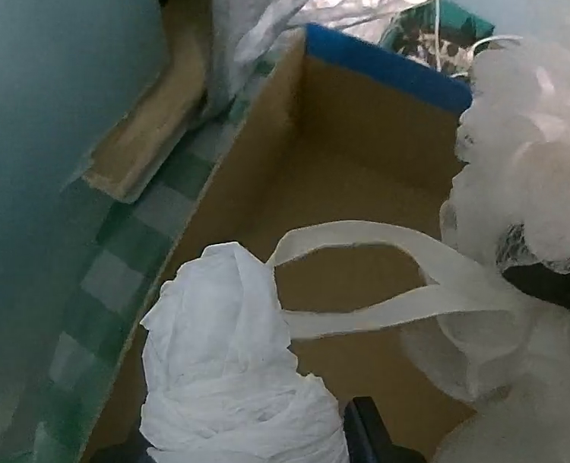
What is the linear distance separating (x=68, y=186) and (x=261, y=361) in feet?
0.730

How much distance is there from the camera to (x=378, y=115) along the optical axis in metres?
0.267

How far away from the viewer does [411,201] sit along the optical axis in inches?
12.24

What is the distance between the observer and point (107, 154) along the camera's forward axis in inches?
10.90

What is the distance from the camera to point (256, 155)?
240mm

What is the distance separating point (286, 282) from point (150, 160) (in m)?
0.116

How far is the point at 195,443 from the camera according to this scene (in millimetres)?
82

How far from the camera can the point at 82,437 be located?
0.799 ft

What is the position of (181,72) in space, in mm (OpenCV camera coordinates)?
(-69, -110, 301)

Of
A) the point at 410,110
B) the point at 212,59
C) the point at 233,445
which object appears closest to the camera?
the point at 233,445

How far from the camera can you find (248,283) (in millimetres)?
101

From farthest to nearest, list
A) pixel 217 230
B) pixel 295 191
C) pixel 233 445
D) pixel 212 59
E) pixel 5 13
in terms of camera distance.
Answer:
pixel 295 191, pixel 212 59, pixel 217 230, pixel 5 13, pixel 233 445

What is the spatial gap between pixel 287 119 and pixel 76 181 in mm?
135

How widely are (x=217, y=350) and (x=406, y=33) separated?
125.3 centimetres

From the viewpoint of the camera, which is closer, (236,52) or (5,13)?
(5,13)

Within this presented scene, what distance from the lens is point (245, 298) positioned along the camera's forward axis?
9.8 cm

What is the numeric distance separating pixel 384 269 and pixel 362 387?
76 mm

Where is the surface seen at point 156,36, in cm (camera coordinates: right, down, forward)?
(-8.0, -12.8, 27.5)

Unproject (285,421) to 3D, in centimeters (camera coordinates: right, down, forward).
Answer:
(0.0, 3.6, 8.3)

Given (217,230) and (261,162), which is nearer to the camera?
(217,230)

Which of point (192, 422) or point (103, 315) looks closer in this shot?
point (192, 422)

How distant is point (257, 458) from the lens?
0.257ft

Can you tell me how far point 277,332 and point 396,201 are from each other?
231mm
